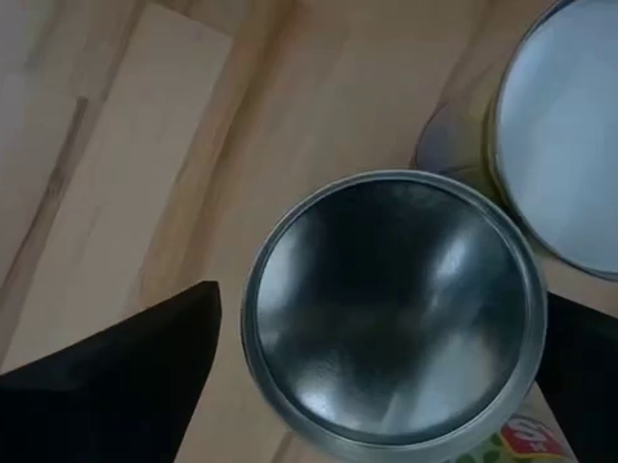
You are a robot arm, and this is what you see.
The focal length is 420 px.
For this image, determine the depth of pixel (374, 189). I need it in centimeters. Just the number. 8.7
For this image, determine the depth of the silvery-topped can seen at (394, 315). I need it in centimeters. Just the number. 8.6
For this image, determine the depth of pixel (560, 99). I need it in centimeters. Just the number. 8.4
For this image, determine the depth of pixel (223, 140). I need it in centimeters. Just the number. 18.9
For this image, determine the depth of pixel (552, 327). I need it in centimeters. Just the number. 8.7
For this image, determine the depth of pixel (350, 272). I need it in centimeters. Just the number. 8.7
